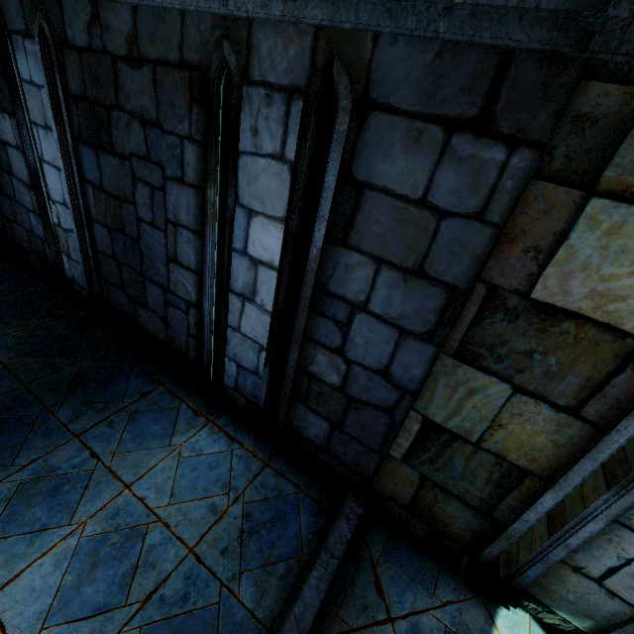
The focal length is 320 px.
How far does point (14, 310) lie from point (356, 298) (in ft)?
18.1

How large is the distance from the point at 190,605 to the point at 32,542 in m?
1.43

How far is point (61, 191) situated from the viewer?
4.43m

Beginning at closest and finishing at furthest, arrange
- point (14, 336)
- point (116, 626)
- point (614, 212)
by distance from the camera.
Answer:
point (614, 212) < point (116, 626) < point (14, 336)

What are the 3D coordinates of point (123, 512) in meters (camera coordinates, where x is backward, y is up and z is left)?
(-2.94, -1.82, 1.80)

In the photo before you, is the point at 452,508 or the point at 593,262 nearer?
the point at 593,262

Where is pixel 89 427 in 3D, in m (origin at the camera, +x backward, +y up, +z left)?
(-3.57, -1.24, 2.56)

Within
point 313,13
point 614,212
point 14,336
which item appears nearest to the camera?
point 614,212

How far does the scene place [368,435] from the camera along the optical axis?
3.10m

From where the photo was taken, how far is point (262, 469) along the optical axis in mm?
3564

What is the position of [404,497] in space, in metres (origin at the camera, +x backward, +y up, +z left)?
(-3.20, -1.83, -0.89)

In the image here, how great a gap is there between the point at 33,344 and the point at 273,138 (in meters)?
4.48

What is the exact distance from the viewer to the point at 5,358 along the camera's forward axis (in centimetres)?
413

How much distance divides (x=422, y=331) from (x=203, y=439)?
9.31 ft

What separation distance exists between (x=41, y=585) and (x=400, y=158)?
4.09m

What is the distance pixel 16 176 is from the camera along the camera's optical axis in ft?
16.4

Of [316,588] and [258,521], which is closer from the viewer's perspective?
[316,588]

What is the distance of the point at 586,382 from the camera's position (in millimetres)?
2004

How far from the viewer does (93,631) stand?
7.51 feet

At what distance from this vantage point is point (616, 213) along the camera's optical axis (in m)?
1.65

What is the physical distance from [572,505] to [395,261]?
2356mm

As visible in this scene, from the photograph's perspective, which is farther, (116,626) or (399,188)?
(116,626)

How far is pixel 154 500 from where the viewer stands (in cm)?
308
